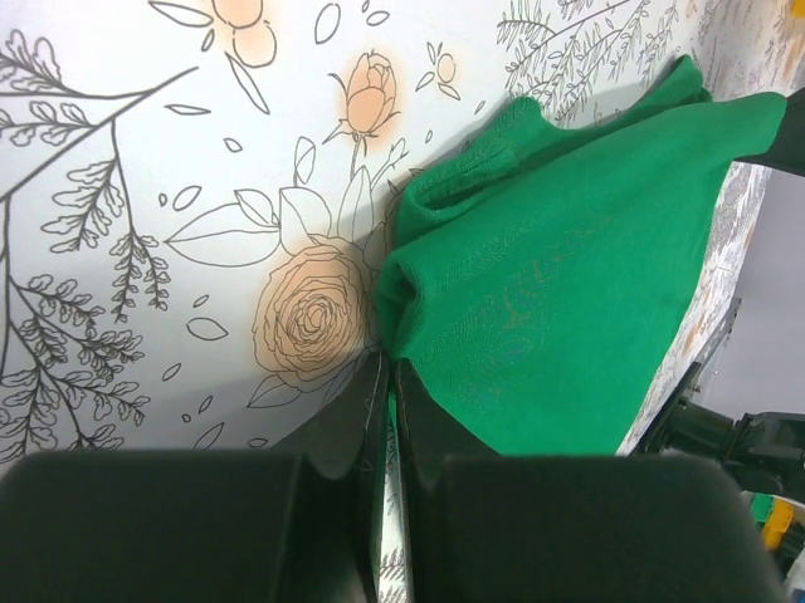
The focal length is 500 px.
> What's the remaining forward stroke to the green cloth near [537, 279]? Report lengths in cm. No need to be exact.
For the fingertips to be even with the green cloth near [537, 279], the arm must advance 5 centimeters.
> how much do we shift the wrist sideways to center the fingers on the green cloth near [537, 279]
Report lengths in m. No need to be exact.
I need to move sideways to line up with the green cloth near [537, 279], and the move is 0.06 meters to the right.
